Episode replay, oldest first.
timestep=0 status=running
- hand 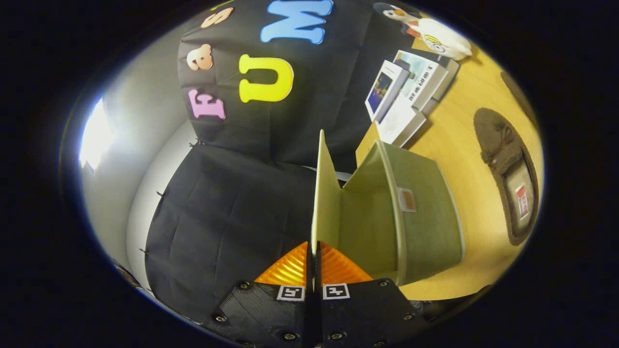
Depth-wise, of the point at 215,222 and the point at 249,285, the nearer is the point at 249,285.
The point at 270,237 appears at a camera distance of 77.0 cm.
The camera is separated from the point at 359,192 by 41.4 cm.
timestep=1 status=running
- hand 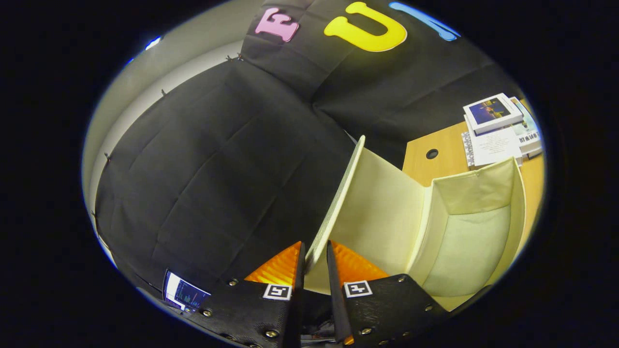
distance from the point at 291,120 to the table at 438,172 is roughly 68.9 cm
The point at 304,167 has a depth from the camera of 71.7 cm.
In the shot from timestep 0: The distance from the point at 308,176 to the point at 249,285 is 101.4 cm.
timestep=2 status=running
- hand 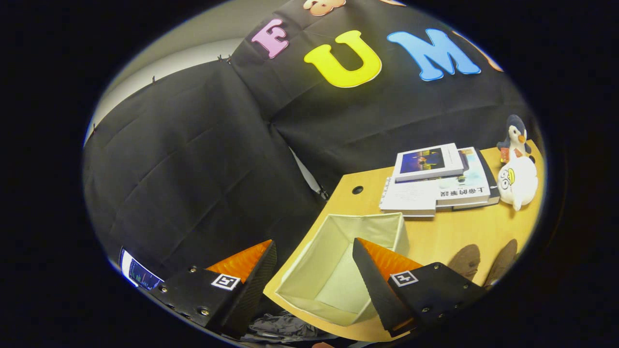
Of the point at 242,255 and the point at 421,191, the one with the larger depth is the point at 421,191.
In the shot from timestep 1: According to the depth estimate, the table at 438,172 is 43.8 cm from the camera.
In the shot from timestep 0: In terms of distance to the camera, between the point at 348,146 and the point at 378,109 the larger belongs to the point at 348,146.
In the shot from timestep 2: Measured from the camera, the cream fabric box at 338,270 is 38.3 cm away.
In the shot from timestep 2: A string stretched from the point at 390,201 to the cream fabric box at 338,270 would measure 27.8 cm.
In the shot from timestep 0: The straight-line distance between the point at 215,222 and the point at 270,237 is 32.5 cm.
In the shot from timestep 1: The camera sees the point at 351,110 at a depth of 76.8 cm.
